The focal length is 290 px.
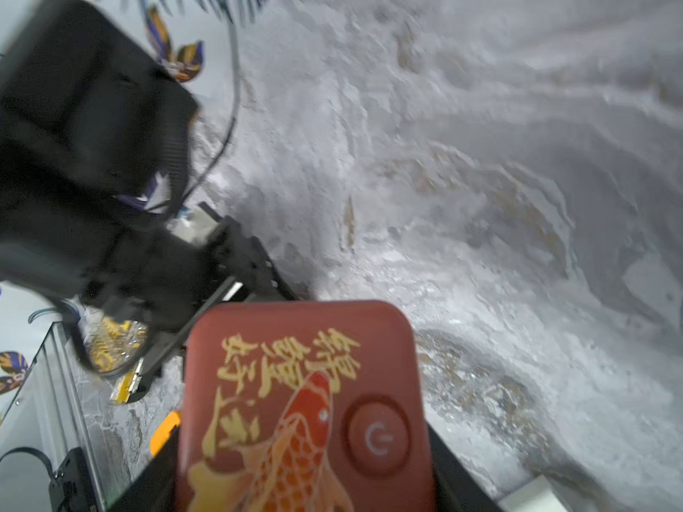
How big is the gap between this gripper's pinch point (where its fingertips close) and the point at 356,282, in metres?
0.15

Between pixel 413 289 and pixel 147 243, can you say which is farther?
pixel 413 289

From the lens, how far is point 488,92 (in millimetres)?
237

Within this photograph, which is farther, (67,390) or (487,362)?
(67,390)

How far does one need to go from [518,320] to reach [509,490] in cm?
9.3

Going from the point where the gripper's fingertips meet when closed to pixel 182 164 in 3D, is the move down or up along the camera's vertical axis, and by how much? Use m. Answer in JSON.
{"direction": "up", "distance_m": 0.088}

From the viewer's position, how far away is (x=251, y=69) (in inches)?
14.12

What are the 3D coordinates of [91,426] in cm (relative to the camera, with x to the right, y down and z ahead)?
(-32.4, 20.6, 33.8)

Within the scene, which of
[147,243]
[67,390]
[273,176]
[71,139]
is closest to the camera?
[71,139]

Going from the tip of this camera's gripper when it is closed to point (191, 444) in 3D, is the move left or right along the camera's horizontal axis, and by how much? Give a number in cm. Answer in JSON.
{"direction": "left", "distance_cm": 2.0}

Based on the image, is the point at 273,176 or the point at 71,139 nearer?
the point at 71,139

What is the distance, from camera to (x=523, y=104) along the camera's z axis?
226mm

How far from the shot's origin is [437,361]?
0.21 metres

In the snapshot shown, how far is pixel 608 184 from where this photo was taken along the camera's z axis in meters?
0.20

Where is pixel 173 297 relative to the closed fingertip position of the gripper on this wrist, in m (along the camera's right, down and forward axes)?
(-0.091, -0.026, 0.067)

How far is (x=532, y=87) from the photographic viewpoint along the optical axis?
0.23m

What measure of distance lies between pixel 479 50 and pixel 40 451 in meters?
0.70

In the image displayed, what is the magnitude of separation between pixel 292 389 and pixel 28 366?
0.66 m

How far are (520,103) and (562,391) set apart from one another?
0.601 feet

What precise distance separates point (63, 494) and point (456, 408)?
0.46 meters

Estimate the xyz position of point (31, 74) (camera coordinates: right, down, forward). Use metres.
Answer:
(-0.123, -0.067, 0.098)

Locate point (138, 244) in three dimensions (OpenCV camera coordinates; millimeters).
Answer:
(-115, -6, 149)

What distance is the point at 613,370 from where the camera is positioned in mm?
180

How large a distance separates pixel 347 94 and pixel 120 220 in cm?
23.5

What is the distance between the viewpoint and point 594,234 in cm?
19.5

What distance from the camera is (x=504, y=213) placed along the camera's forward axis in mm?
216

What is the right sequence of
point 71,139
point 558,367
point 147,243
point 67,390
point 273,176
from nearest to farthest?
point 71,139, point 147,243, point 558,367, point 273,176, point 67,390
